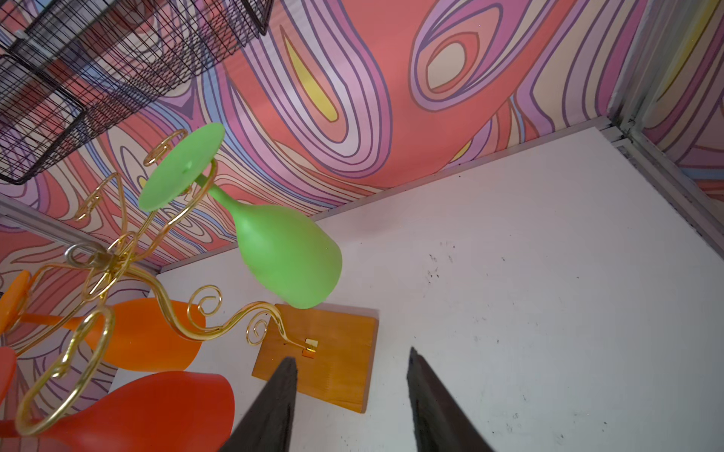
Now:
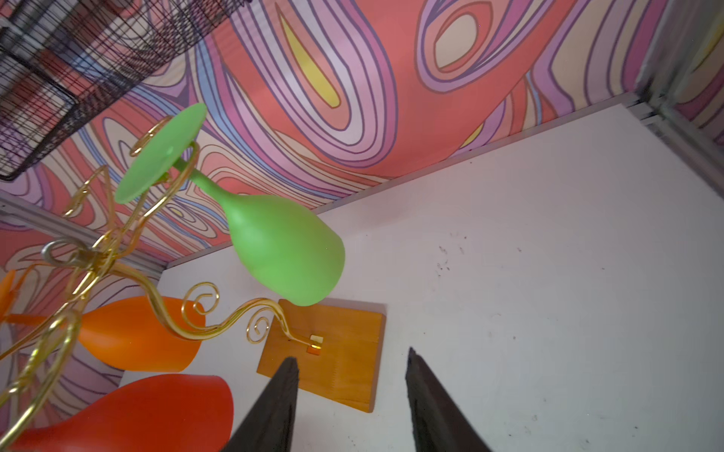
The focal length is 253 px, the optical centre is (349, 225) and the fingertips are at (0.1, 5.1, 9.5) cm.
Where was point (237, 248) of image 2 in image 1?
[244, 254]
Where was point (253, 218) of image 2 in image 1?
[260, 226]
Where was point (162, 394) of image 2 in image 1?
[168, 389]
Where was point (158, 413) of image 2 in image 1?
[165, 407]
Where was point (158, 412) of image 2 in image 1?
[165, 406]
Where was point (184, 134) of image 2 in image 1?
[204, 150]
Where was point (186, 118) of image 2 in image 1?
[203, 135]
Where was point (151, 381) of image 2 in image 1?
[158, 377]
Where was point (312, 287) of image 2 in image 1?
[311, 292]
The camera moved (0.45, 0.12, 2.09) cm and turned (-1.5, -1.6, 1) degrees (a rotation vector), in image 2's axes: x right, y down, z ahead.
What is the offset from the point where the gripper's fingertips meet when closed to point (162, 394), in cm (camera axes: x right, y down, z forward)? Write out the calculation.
Match in image 1: (168, 389)
Lens distortion: small
Corrected for the turn = (168, 389) rotated by (1.5, 1.6, -1) degrees = (184, 380)
Shift in x = 184 − 162 = 22 px
Pixels from centre = 184 − 349 = -165 px
Depth = (focal length × move right − pixels from centre × move ahead) / shift = (253 × 0.45 − (-165) × 2.09) / 22 = (113.85 − (-344.85)) / 22 = 458.7 / 22 = 20.8 cm
Right of the camera ≈ -15.4 cm
Down from the camera ≈ 12.9 cm
Offset = (right, down, depth) − fingertips = (-15.4, 12.9, 20.8) − (0.1, 5.1, 9.5) = (-15.5, 7.8, 11.3) cm
Between the fingers? no
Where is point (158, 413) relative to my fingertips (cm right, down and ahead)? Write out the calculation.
Match in image 1: (165, 407)
Lens distortion: small
Corrected for the turn = (165, 407) rotated by (1.5, 1.6, -1) degrees = (182, 397)
Shift in x = 182 − 158 = 24 px
Pixels from centre = 182 − 349 = -167 px
Depth = (focal length × move right − pixels from centre × move ahead) / shift = (253 × 0.45 − (-167) × 2.09) / 24 = (113.85 − (-349.03)) / 24 = 462.88 / 24 = 19.3 cm
Right of the camera ≈ -14.6 cm
Down from the camera ≈ 13.4 cm
Offset = (right, down, depth) − fingertips = (-14.6, 13.4, 19.3) − (0.1, 5.1, 9.5) = (-14.7, 8.3, 9.8) cm
Between the fingers? no
